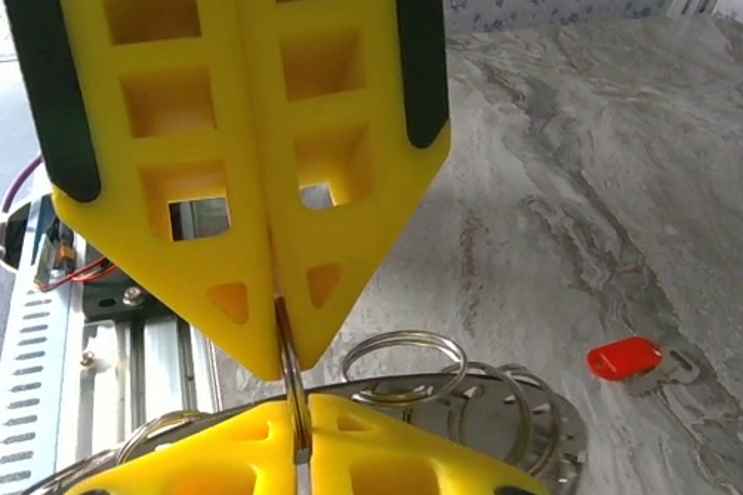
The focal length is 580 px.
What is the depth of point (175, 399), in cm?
34.2
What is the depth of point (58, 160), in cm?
7.0
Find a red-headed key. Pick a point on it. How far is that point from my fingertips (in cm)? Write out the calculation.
Where the fingertips would meet: pixel (303, 427), depth ≈ 9.3 cm
Red-headed key: pixel (629, 359), depth ≈ 35.3 cm
Forward = object depth - fingertip depth = 35.3 - 9.3 = 26.0 cm
Right of the fingertips ≈ 20.4 cm
Down from the fingertips ≈ 5.8 cm
Total distance = √(forward² + right² + down²) = √(26.0² + 20.4² + 5.8²) = 33.6 cm
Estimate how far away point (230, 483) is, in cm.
7.3
